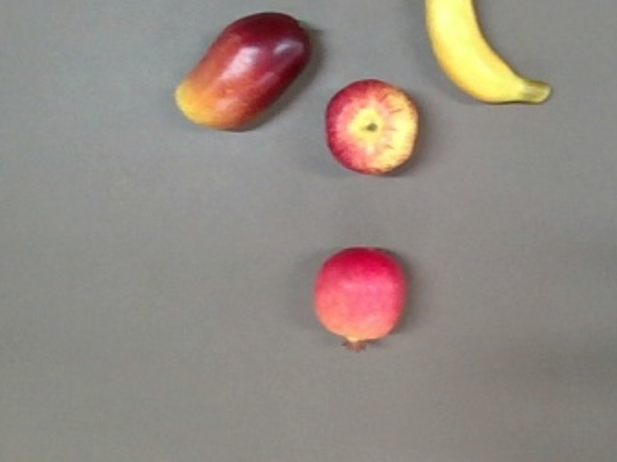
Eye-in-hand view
Prompt: Which is the closer of the two, the surface at [610, 74] or the surface at [203, 277]?
Response: surface at [610, 74]

Prompt: Let me know the depth of the surface at [406, 172]. Report lengths in cm. Leave out the unit.
Response: 61.9

Prompt: Which of the surface at [166, 65] and the surface at [477, 57] is at the front, depth-wise?
Response: surface at [477, 57]

